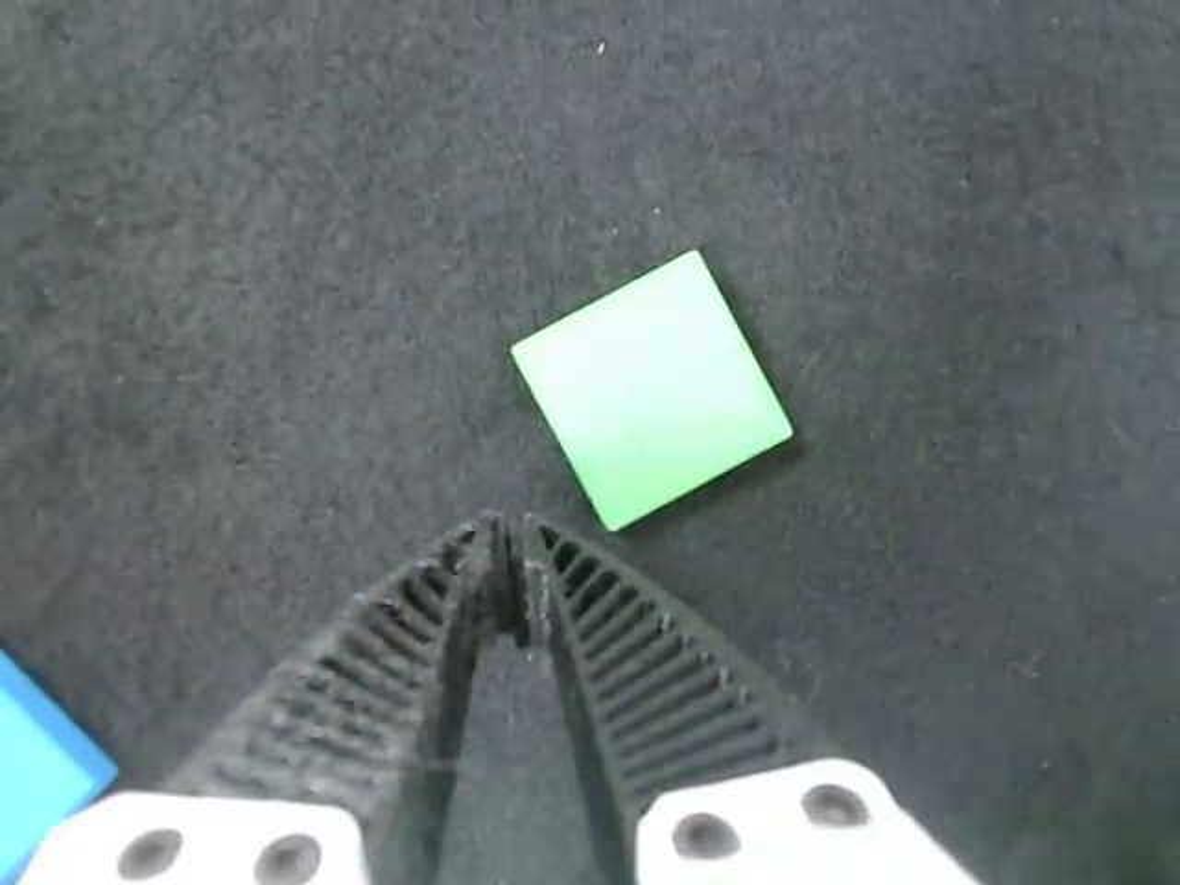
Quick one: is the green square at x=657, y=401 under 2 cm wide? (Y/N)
N
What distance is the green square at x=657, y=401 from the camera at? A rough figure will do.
approx. 14 cm
